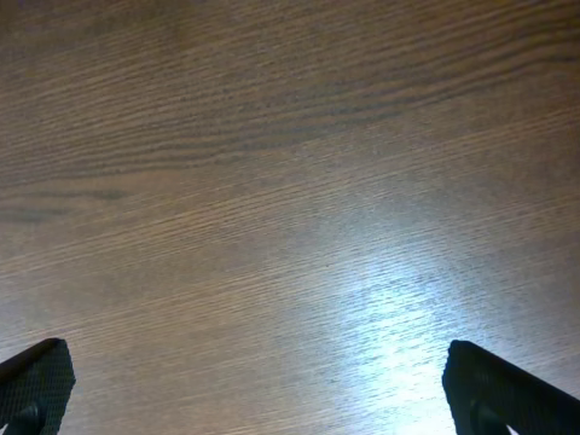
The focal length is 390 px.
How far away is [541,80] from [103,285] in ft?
0.937

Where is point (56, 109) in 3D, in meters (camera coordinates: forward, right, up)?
(0.207, -0.131, 0.061)

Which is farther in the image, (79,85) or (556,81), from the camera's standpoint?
(556,81)

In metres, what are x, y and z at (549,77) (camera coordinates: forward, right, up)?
(0.232, 0.144, 0.078)

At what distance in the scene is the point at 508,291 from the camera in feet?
0.881

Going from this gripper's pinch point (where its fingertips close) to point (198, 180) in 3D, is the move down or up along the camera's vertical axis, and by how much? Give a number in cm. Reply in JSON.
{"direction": "up", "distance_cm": 5.6}

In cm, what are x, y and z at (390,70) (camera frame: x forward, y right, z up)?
(22.1, 5.5, 8.1)

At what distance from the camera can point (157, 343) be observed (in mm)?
253

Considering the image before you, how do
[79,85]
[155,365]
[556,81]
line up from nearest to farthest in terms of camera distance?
1. [79,85]
2. [556,81]
3. [155,365]

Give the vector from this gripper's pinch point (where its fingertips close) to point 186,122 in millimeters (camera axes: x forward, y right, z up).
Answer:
(122, -49, 88)

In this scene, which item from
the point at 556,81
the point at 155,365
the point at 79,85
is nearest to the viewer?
the point at 79,85

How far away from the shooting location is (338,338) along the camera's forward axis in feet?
0.872

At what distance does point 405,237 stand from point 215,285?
0.122 m

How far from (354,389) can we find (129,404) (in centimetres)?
15.7

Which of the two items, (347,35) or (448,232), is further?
(448,232)

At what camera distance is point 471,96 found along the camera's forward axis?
23.0 centimetres

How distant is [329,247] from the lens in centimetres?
24.7

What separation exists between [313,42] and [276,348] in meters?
0.190

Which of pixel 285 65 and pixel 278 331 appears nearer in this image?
pixel 285 65

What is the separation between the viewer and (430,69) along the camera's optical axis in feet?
0.733

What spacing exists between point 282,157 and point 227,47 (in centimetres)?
6.7

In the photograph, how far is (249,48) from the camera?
210 millimetres

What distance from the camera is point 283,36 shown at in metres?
0.210

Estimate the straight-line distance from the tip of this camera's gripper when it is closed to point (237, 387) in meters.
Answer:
0.194

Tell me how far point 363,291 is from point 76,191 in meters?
0.187

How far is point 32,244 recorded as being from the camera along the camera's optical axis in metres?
0.226

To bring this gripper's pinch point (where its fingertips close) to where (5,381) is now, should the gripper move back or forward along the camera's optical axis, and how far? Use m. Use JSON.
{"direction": "back", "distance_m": 0.027}
